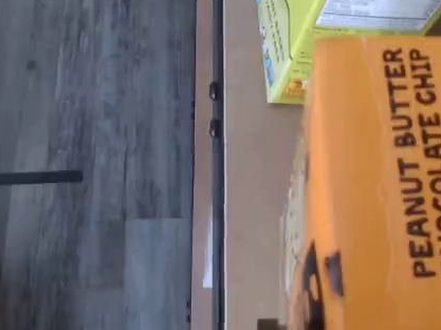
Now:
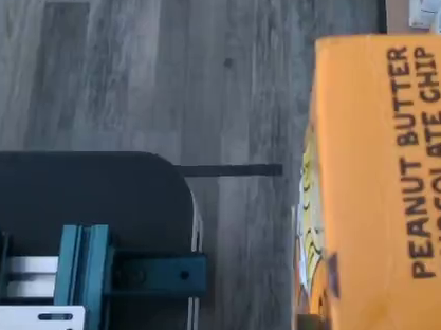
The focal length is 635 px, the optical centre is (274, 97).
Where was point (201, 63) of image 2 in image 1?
[1, 65]
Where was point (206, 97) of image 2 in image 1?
[4, 101]
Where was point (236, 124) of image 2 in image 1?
[35, 129]
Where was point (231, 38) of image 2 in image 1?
[36, 39]
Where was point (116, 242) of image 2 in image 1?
out of view
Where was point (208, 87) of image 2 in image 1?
[7, 90]
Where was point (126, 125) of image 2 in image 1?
out of view
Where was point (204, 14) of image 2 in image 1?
[9, 14]
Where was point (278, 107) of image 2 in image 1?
[83, 111]
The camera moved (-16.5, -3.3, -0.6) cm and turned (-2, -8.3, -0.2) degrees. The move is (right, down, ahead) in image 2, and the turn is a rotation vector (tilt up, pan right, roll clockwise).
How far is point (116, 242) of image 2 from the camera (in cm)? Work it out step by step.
In image 1: out of view, so can't triangulate
Depth ≈ 66.4 cm
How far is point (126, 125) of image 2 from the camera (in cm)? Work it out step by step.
In image 1: out of view, so can't triangulate
Depth ≈ 108.1 cm
